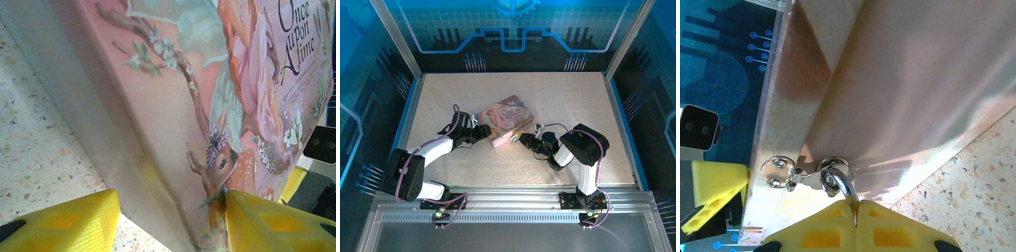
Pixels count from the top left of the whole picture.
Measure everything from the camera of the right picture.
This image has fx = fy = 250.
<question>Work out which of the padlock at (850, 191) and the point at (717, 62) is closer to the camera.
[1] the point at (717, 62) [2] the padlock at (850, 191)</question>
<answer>2</answer>
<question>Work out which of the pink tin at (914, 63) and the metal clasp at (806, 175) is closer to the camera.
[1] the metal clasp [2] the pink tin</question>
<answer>2</answer>
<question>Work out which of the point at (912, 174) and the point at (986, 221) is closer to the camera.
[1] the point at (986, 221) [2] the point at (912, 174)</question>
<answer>1</answer>
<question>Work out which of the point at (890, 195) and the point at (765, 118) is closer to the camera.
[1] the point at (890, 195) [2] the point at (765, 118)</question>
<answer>2</answer>
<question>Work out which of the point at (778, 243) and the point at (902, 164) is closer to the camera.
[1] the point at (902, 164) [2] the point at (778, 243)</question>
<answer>2</answer>
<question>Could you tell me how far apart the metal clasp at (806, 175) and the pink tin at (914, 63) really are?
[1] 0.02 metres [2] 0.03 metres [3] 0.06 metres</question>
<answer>3</answer>
